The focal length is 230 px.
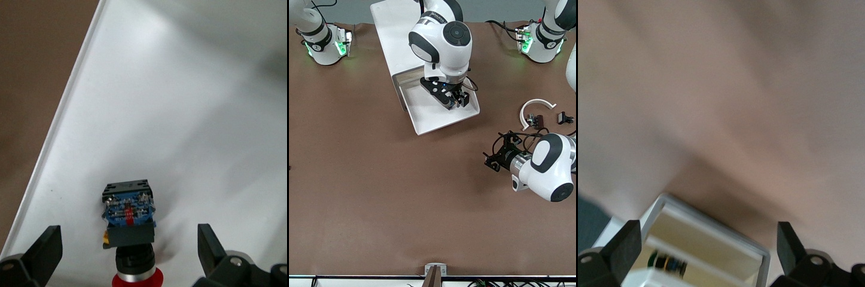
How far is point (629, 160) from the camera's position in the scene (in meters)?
0.415

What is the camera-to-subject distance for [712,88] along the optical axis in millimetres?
225

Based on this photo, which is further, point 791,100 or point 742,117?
point 742,117

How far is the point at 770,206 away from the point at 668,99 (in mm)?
225

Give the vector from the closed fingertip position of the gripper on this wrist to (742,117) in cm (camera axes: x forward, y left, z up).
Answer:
(7.6, -3.0, 9.0)

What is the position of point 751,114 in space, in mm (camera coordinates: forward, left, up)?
(232, -30, 29)

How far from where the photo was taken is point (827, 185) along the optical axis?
27.4 cm

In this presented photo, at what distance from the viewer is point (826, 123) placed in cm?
20.9

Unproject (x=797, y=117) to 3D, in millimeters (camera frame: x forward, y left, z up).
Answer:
(215, -71, 24)

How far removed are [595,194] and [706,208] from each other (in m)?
0.395

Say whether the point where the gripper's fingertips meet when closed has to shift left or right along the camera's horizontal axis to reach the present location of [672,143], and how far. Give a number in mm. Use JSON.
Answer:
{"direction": "left", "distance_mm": 59}

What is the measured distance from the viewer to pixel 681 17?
18.2 centimetres

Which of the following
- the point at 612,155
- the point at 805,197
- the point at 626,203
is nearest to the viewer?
the point at 805,197

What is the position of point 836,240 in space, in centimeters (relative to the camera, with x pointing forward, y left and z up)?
(36.8, -18.6, -15.6)

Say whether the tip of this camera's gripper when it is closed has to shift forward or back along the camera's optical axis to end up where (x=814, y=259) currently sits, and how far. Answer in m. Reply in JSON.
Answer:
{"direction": "back", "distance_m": 0.060}

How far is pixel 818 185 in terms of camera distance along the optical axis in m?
0.279

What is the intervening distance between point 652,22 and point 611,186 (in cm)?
47.1

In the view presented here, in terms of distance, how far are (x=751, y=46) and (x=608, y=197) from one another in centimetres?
60.6

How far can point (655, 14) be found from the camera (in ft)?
0.616

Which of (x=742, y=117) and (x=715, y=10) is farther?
(x=742, y=117)

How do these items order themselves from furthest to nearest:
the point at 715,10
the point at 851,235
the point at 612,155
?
the point at 612,155 > the point at 851,235 > the point at 715,10

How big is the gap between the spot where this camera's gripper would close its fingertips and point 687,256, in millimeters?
325

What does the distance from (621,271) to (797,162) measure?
0.202 meters

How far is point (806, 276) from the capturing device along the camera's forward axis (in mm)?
93

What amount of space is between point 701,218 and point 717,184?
14.9 cm

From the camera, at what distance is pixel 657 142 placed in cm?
33.4
